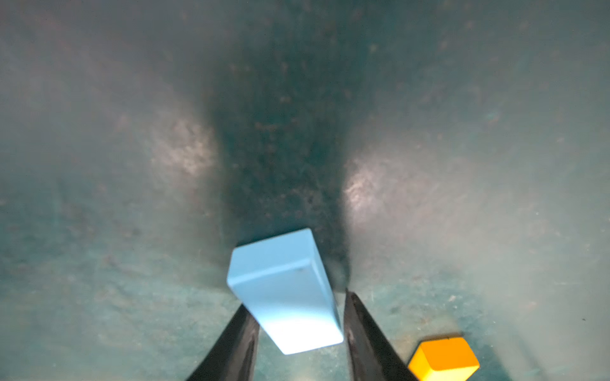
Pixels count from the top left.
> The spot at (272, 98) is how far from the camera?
about 1.9 inches
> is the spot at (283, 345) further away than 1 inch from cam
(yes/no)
yes
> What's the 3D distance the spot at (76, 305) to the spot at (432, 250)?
about 5.6 inches
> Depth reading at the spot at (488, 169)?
about 2.5 inches
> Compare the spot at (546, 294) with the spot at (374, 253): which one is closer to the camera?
the spot at (374, 253)
